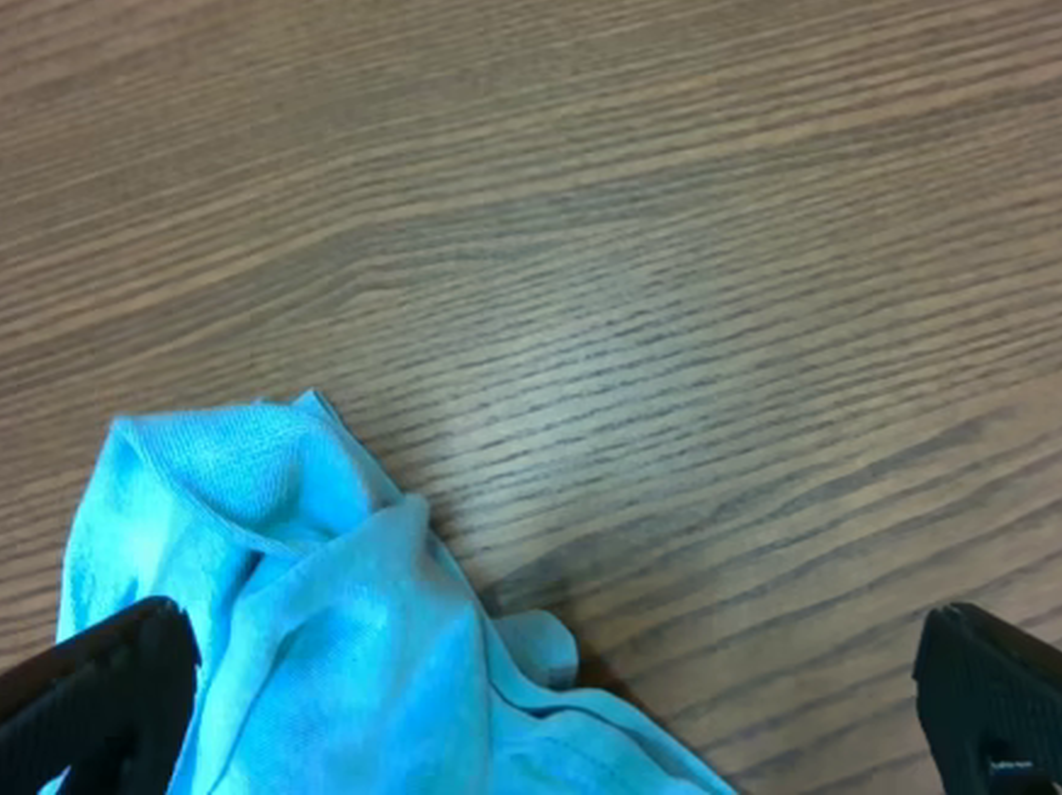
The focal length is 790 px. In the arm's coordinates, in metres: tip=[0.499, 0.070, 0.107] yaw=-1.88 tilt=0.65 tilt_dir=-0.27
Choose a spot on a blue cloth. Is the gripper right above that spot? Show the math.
Blue cloth: pixel (375, 694)
Where the gripper would land: (566, 585)
Gap right in the picture ~ -0.040 m
Gap up in the picture ~ -0.020 m
Picture right, in the arm's axes = (cos(yaw), sin(yaw)) = (cos(-1.88), sin(-1.88)) = (-0.304, -0.953)
Picture up, in the arm's axes = (-sin(yaw), cos(yaw)) = (0.953, -0.304)
Move = gap right * picture right + gap up * picture up = -0.040 * (-0.304, -0.953) + (-0.020) * (0.953, -0.304) = (-0.007, 0.044) m
Target = tip + move = (0.499, 0.070) + (-0.007, 0.044) = (0.492, 0.114) m
Length of the move = sqrt((-0.007)**2 + 0.044**2) = 0.045 m
Lined up (within 0.02 m)? 0.045 >= 0.02, so no
